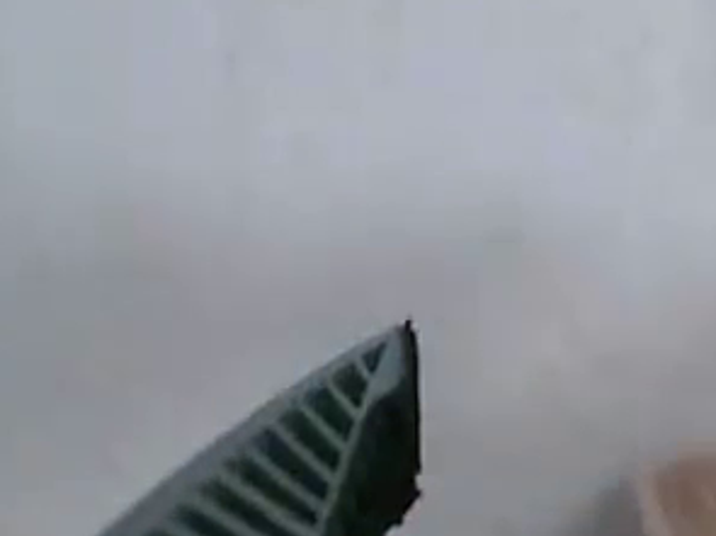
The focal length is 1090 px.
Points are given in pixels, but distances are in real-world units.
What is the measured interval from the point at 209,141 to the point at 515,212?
0.052 meters

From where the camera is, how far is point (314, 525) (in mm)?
102

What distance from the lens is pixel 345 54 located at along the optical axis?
0.592 ft

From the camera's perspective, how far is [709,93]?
0.174 meters

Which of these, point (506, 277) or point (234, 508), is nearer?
point (234, 508)

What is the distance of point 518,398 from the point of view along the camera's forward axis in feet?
0.596

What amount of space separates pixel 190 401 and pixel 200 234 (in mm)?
28

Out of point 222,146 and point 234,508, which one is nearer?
point 234,508

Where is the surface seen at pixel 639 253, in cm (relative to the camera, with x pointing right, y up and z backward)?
(4.6, 0.2, -17.7)

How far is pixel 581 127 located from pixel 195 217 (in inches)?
2.59

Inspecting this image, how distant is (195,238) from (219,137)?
0.017 m

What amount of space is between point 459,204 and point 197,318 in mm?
48

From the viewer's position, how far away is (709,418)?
0.178 meters

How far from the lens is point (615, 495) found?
0.181 metres

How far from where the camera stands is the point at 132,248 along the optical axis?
0.188 meters

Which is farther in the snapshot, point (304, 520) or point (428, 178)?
point (428, 178)

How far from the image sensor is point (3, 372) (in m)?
0.193

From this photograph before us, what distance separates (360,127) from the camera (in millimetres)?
181

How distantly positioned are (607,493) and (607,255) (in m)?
0.039

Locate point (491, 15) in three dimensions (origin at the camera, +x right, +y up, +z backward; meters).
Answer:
(0.022, 0.042, -0.177)

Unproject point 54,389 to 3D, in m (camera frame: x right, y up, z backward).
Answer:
(-0.050, -0.020, -0.192)
